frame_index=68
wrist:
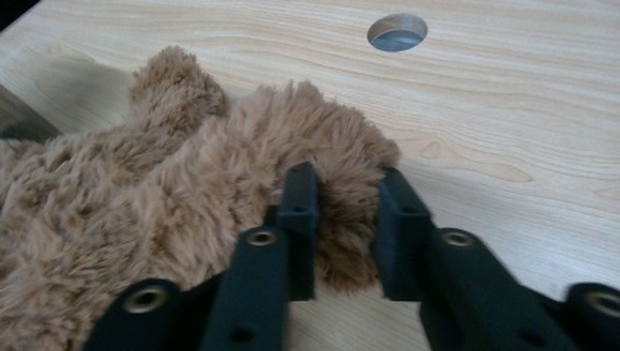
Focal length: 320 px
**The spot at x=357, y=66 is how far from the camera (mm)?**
About 261 mm from the camera.

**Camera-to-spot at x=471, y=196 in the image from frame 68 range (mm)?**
Approximately 186 mm.

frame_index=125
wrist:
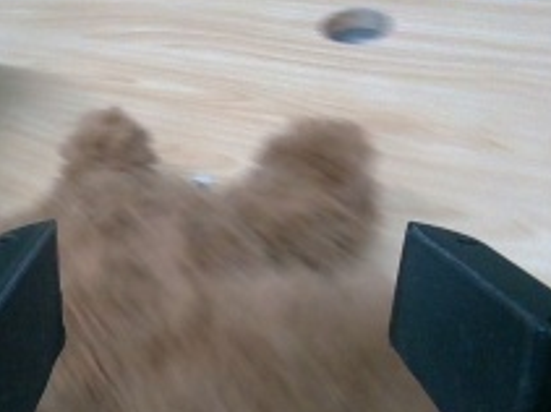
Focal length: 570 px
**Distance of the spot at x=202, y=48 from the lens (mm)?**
That's 463 mm.

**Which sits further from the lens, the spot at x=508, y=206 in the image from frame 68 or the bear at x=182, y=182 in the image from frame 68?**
Farther: the spot at x=508, y=206 in the image from frame 68

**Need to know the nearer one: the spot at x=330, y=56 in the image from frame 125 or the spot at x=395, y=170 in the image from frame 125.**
The spot at x=395, y=170 in the image from frame 125 is nearer the lens.

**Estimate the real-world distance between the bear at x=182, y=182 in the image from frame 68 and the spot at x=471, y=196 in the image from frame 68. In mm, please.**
Around 159 mm, point to point.

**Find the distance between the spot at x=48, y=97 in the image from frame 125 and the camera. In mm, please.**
The depth is 439 mm.

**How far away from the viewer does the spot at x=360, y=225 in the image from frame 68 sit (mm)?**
Its depth is about 107 mm.

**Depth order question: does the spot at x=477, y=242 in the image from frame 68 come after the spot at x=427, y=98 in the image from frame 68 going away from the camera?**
nope

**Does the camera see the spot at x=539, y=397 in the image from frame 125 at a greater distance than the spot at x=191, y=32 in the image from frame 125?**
nope

